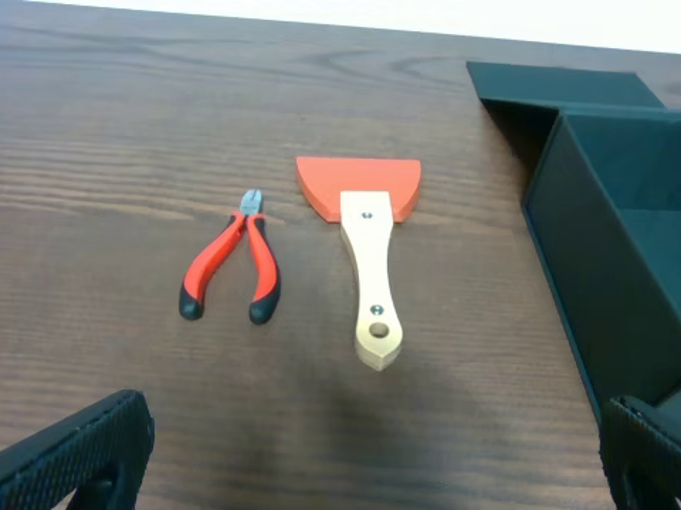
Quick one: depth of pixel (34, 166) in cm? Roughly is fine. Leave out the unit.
35

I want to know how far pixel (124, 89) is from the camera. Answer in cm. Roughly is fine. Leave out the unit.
43

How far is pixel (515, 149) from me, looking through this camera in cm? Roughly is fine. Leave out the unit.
39

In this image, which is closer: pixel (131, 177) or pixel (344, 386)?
pixel (344, 386)

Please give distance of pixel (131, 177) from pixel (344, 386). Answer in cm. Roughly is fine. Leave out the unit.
22

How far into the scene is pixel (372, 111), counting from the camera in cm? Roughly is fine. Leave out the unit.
42

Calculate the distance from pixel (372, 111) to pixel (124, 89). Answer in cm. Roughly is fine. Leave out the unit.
22

